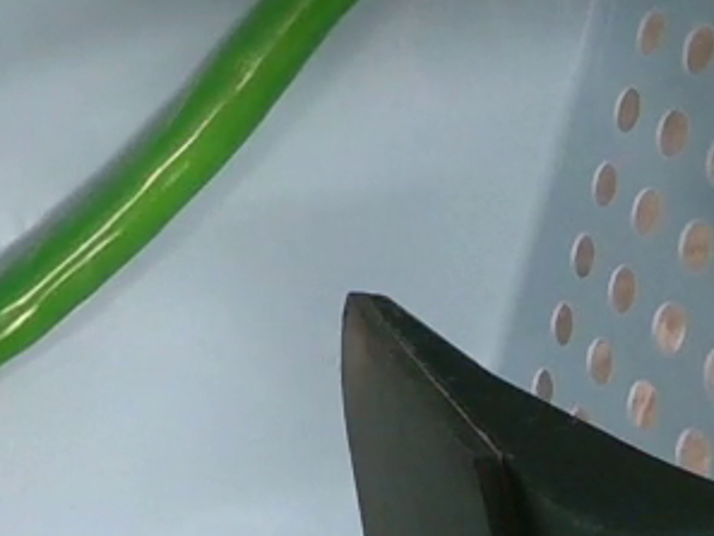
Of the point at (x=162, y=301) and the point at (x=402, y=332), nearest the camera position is the point at (x=402, y=332).
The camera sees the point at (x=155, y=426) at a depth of 23.5 cm.
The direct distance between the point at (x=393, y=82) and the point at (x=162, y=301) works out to 6.7 cm.
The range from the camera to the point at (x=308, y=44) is 19.6 cm.
